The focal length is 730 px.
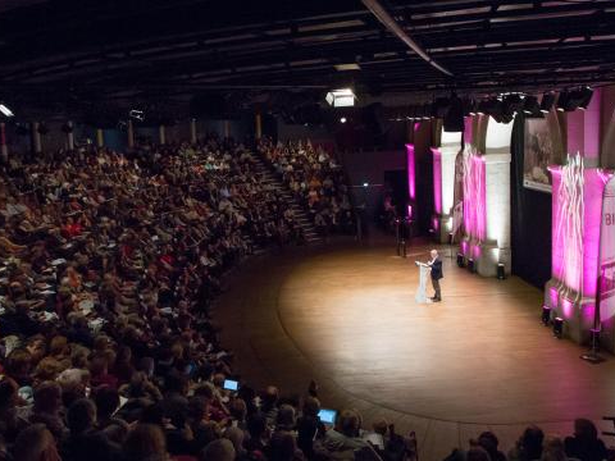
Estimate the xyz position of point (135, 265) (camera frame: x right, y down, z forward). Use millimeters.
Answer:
(-2839, 581, 11906)

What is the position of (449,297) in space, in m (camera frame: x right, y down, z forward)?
(2.84, 1.35, 14.82)

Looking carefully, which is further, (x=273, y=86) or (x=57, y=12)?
(x=273, y=86)

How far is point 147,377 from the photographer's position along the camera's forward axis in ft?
19.9

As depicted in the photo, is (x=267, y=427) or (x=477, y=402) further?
(x=477, y=402)

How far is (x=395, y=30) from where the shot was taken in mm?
6169

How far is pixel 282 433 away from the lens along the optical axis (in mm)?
4904

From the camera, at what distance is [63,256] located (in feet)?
35.1

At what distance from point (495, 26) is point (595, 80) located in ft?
9.04

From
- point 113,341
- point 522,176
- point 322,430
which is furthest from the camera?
point 522,176

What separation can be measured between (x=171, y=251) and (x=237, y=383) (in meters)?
7.10

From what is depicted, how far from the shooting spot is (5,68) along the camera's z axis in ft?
32.6

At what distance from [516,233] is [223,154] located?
36.6ft

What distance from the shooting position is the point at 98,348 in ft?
21.2

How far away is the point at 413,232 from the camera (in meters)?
23.6

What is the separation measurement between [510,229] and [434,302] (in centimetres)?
379

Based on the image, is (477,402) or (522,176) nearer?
(477,402)

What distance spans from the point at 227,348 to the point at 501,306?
559 centimetres

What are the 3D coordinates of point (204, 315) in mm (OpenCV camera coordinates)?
(-1711, 1414, 12040)

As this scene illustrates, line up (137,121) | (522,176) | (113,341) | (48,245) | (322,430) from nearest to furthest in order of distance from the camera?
1. (322,430)
2. (113,341)
3. (48,245)
4. (137,121)
5. (522,176)

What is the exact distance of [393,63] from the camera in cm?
1023

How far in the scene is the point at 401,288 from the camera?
1564 centimetres

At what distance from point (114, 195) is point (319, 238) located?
8516 millimetres
